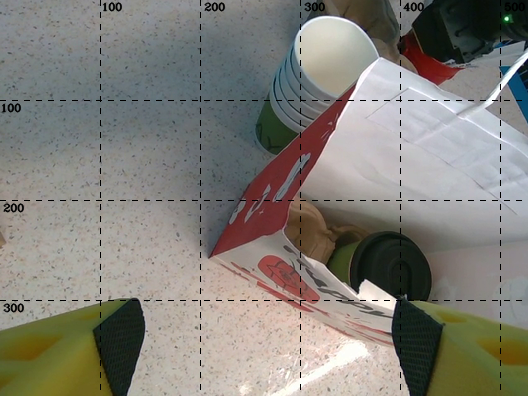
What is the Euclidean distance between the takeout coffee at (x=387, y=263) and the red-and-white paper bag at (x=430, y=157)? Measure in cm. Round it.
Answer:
11 cm
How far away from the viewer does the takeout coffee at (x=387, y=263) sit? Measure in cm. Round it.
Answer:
30 cm
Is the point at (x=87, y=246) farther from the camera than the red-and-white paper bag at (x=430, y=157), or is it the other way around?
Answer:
The point at (x=87, y=246)
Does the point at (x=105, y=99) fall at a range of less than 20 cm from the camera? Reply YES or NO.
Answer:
NO
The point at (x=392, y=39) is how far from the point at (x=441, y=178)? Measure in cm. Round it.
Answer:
26 cm
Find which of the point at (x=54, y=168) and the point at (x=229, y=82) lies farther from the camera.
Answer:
The point at (x=229, y=82)
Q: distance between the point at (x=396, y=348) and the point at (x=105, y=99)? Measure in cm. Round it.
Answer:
41 cm
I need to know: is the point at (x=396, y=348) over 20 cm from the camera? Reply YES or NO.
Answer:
NO
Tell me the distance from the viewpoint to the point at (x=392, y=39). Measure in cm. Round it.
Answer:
42 cm
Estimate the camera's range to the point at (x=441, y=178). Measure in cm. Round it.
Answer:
25 cm
